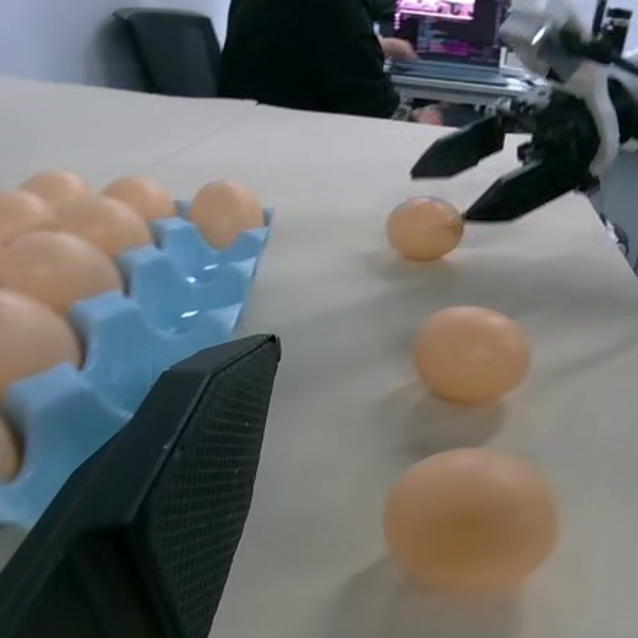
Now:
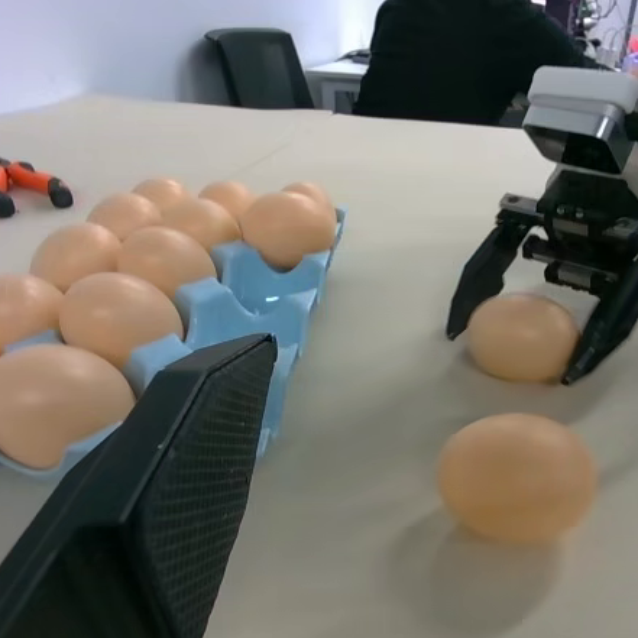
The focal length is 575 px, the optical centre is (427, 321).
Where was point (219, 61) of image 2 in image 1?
[130, 42]
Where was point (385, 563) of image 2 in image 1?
[325, 623]
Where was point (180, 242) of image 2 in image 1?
[77, 248]
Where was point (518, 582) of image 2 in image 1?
[475, 635]
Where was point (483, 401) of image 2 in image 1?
[427, 423]
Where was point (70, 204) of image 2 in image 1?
out of view
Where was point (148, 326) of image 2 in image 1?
[33, 353]
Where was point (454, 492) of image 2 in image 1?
[405, 541]
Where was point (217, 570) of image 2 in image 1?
on the gripper
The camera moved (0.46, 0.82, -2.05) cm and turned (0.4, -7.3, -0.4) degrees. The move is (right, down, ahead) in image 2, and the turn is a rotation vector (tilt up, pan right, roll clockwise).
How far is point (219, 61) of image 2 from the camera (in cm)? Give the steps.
In image 1: (130, 42)
Lens distortion: small
Corrected for the turn = (130, 42) rotated by (-0.4, 7.3, 0.4) degrees = (220, 60)
Parallax in x = 220 - 219 = 1 px, too small to triangulate
Estimated depth ~ 110.5 cm
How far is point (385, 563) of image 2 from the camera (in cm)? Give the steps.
In image 1: (325, 623)
Lens distortion: small
Corrected for the turn = (325, 623) rotated by (-0.4, 7.3, 0.4) degrees = (397, 623)
Parallax in y = 623 - 563 = 60 px
Pixels from centre = 623 - 321 = 302 px
Depth = (focal length * move down - pixels from centre * move ahead) / parallax = (575 * 0.82 - 302 * (-2.05)) / 60 = (471.5 - (-619.1)) / 60 = 1090.6 / 60 = 18.2 cm
